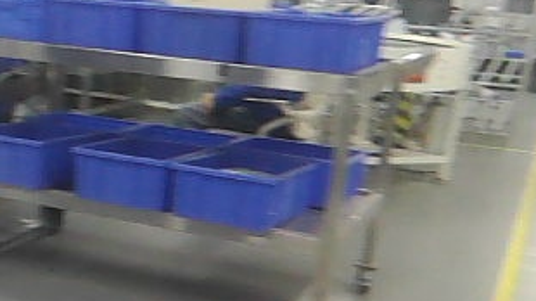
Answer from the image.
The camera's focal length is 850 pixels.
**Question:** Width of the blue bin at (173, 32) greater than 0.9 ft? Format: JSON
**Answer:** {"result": false}

